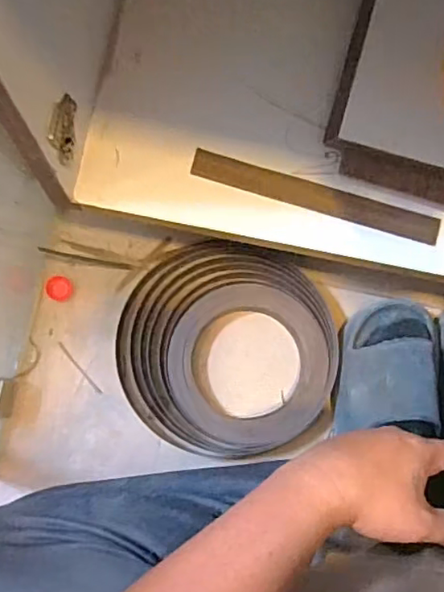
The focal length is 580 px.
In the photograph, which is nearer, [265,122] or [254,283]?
[265,122]

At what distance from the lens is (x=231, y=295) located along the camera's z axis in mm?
678

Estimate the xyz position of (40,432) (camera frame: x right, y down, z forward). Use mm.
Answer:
(-210, 158, 662)

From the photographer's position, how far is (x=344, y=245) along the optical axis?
579mm

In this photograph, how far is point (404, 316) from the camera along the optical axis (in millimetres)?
662

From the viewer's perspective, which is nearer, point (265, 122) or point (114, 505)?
point (114, 505)

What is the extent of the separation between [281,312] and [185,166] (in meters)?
0.199

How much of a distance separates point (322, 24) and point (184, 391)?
415 mm

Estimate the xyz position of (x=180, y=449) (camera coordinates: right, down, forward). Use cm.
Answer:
(-4.7, 17.5, 65.0)

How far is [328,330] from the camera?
0.660m

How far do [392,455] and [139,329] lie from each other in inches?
14.02

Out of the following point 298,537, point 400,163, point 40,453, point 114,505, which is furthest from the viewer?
point 40,453

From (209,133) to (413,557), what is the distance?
0.497m

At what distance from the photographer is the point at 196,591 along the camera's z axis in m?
0.322

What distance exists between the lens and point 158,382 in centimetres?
65.9

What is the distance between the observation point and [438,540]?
0.378 meters

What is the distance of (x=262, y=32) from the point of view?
2.064ft

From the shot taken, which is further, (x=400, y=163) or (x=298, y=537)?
(x=400, y=163)

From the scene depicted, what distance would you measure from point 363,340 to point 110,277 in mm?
307

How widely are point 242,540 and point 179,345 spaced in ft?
1.088

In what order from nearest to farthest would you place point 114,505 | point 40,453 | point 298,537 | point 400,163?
point 298,537
point 114,505
point 400,163
point 40,453

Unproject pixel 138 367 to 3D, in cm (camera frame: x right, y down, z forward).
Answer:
(-9.5, 8.3, 66.1)

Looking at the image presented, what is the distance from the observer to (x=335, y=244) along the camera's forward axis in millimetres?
578
